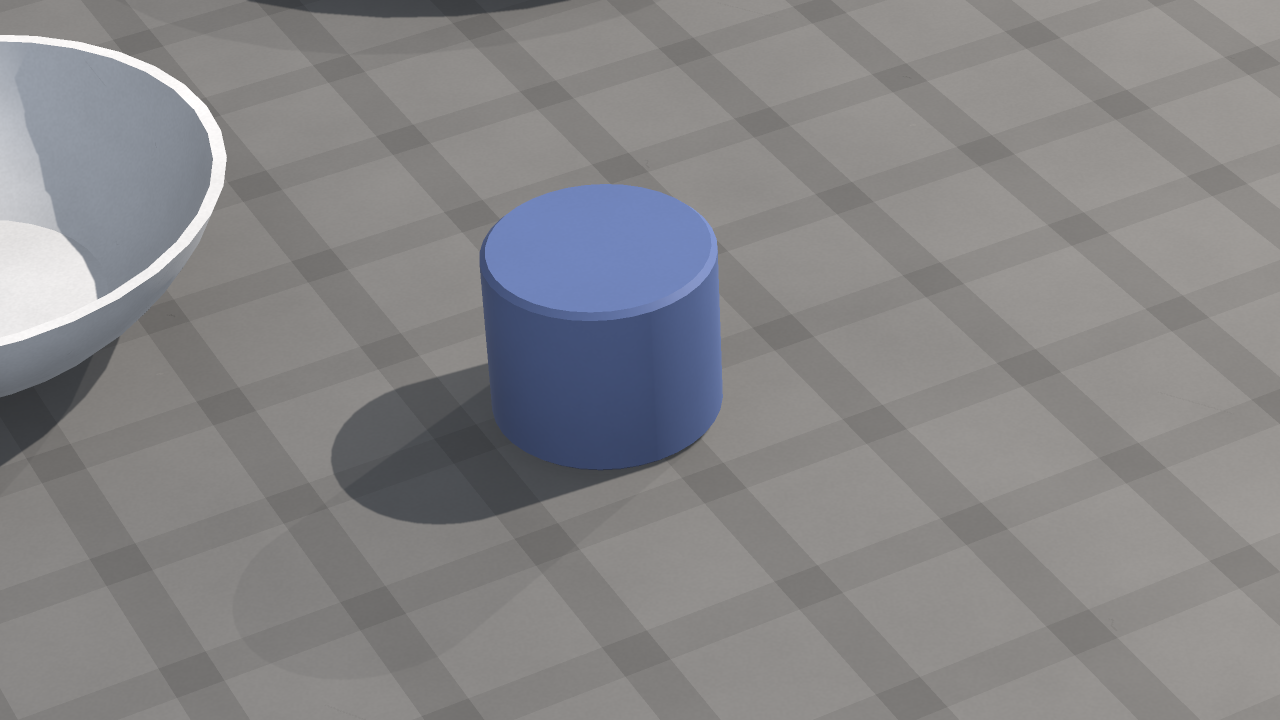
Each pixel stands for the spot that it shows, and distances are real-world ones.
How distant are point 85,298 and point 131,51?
0.11 meters

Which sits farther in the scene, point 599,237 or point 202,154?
point 202,154

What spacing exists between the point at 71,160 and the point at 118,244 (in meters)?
0.03

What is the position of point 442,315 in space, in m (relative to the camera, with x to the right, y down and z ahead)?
(-0.044, -0.010, 0.728)

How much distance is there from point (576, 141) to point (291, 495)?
14.4cm

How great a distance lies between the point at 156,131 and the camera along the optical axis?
0.75 meters

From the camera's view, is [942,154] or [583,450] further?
[942,154]

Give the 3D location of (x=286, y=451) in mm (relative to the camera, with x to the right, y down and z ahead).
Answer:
(-74, 19, 690)

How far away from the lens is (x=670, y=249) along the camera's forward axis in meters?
0.67

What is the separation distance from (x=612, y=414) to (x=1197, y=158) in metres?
0.17

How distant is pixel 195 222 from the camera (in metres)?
0.70

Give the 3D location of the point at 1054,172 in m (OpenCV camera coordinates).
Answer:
(0.096, -0.044, 0.764)

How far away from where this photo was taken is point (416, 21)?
83.2cm

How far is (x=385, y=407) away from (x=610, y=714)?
11.0 centimetres

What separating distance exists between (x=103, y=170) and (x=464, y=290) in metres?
0.09

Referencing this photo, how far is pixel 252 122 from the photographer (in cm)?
79.6

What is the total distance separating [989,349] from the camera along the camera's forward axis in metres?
0.71

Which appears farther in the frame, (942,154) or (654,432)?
(942,154)

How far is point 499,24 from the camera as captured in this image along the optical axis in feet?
2.72

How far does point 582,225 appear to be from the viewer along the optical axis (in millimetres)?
682

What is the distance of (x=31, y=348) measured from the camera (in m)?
0.67
